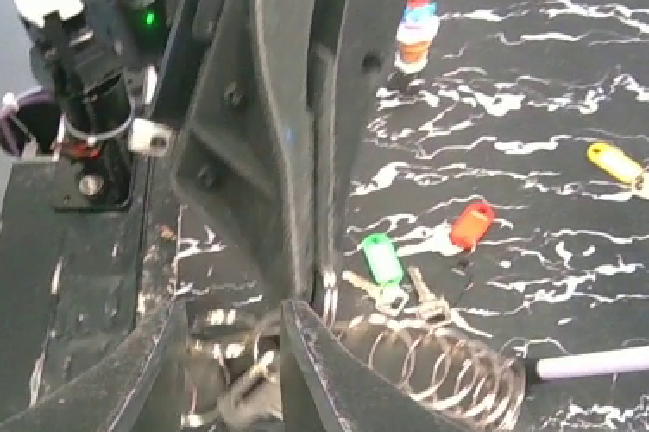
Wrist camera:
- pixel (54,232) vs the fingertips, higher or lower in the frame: higher
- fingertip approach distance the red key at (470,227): 27 centimeters
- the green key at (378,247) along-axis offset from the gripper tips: 25 centimeters
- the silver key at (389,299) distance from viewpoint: 51 centimeters
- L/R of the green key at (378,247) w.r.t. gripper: right
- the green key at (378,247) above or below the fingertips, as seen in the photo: above
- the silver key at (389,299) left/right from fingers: 11 centimeters to the right
